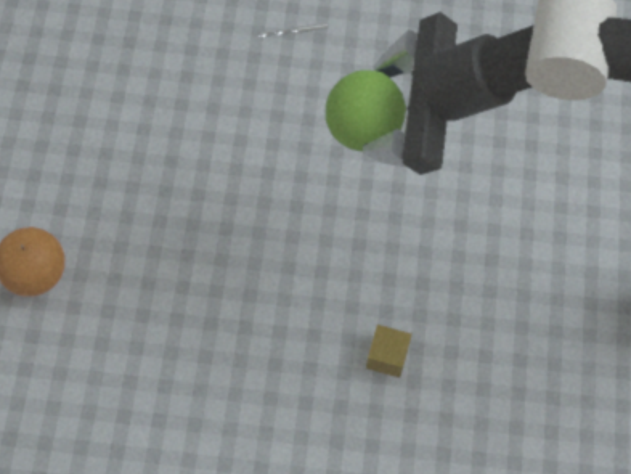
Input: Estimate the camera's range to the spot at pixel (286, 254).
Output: About 139 cm
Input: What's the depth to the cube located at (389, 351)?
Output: About 131 cm
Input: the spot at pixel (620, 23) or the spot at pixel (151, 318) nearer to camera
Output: The spot at pixel (620, 23)
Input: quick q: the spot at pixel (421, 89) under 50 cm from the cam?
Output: No
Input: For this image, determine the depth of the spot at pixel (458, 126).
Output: About 145 cm
